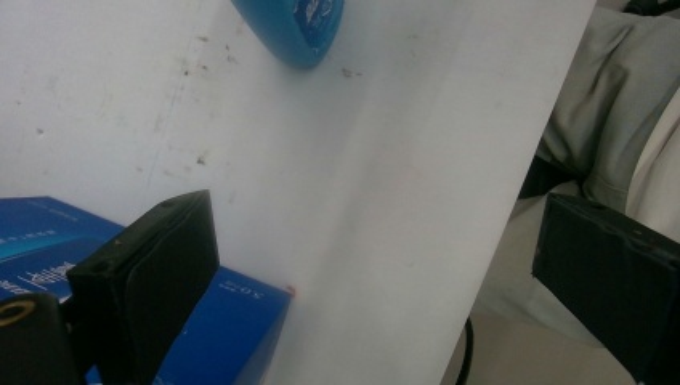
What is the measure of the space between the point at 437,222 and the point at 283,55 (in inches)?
6.85

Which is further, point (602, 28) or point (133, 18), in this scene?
point (602, 28)

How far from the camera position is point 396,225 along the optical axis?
288 millimetres

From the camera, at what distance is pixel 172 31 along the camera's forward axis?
293mm

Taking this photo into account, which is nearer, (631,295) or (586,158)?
(631,295)

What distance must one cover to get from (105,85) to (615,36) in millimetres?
548

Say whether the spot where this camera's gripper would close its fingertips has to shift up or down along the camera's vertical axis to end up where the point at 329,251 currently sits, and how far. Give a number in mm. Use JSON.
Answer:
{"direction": "down", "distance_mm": 42}

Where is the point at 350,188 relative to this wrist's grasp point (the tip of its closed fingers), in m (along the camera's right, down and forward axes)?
(-0.001, -0.011, 0.175)

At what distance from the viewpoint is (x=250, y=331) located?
0.227 m

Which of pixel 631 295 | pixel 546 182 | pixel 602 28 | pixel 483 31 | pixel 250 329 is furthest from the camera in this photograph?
pixel 546 182

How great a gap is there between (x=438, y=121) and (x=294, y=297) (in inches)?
7.49

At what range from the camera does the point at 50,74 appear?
30.6 cm

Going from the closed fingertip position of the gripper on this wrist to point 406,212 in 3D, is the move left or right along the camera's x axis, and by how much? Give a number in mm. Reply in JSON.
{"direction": "right", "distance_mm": 45}

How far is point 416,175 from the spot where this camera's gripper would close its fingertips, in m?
0.179

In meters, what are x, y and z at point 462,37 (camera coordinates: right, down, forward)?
(0.096, -0.122, 0.273)

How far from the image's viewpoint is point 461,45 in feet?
0.896

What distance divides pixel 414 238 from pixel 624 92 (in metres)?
0.307

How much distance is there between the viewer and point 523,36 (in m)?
0.269

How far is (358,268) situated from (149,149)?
0.681 ft

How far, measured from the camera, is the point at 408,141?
28.2cm

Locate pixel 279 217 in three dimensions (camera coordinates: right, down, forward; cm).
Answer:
(-5.1, 2.1, 29.6)

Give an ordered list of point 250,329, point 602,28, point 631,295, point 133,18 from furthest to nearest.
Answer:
point 602,28 → point 133,18 → point 250,329 → point 631,295

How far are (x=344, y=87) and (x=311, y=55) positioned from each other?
0.042m

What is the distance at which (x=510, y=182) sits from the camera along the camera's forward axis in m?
0.277

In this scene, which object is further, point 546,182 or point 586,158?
point 546,182

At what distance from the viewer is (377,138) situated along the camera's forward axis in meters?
0.284

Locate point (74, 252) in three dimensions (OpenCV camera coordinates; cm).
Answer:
(-17.8, 4.0, 23.1)
